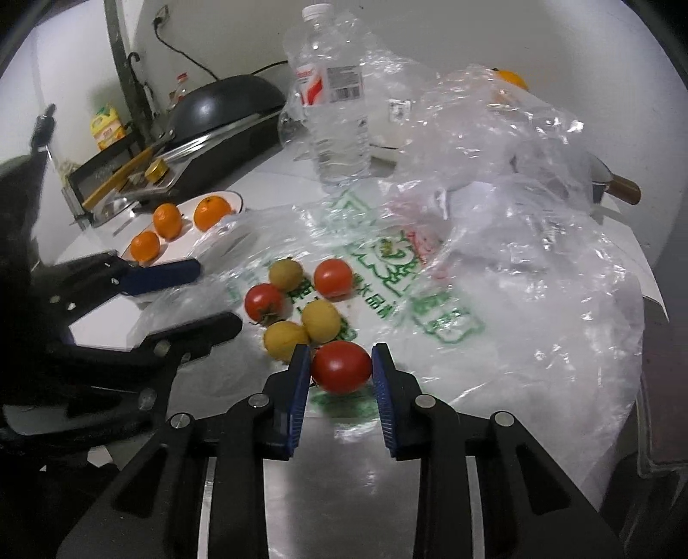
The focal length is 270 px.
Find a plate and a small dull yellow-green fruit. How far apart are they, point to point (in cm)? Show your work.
Plate: pixel (175, 249), depth ≈ 26.8 cm
Small dull yellow-green fruit: pixel (280, 338), depth ≈ 14.6 cm
Difference across the image ≈ 17.5 cm
Depth difference = 26.8 − 14.6 = 12.2 cm
Total distance = √(difference across the image² + depth difference²) = √(17.5² + 12.2²) = 21.3 cm
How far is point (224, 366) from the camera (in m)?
0.159
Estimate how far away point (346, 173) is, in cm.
27.8
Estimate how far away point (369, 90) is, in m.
0.281
